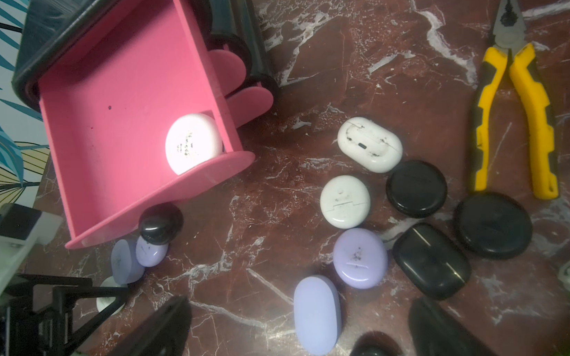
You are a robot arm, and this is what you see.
farther one between the point at (259, 8) and the point at (433, 71) ... The point at (259, 8).
which farther the point at (155, 77) vs the point at (122, 260) ... The point at (122, 260).
the point at (127, 262) depth ... 33.8 cm.
